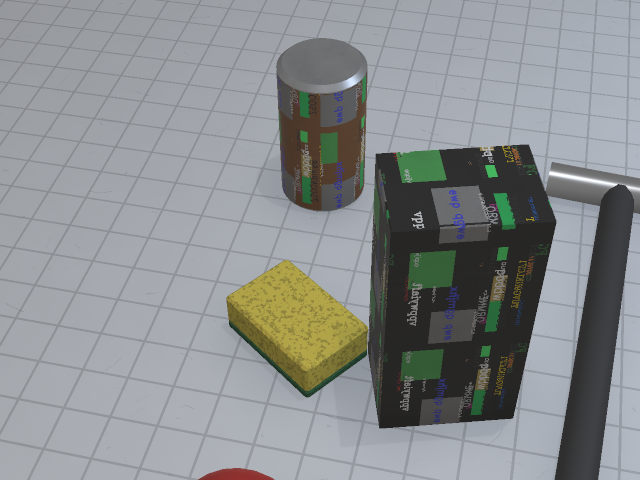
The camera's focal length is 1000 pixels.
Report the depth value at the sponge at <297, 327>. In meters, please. 0.660 m
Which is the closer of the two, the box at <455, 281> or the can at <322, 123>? the box
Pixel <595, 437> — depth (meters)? 0.606 m
